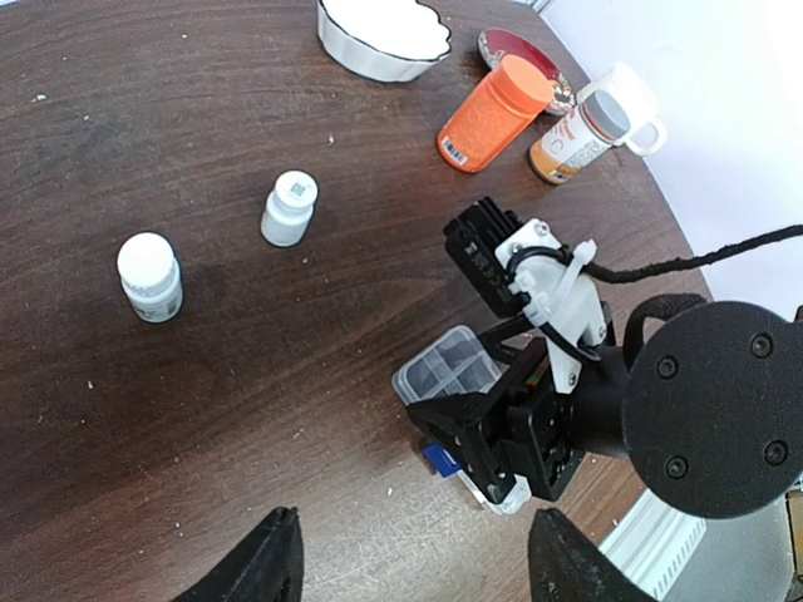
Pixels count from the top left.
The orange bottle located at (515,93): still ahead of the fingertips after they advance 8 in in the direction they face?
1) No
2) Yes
2
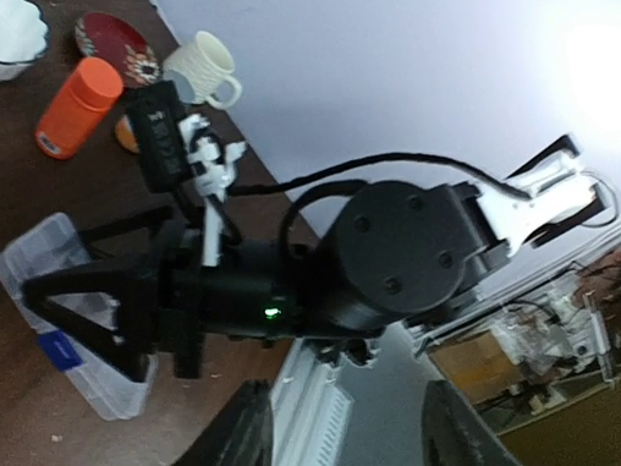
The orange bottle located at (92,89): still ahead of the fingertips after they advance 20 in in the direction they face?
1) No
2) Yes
1
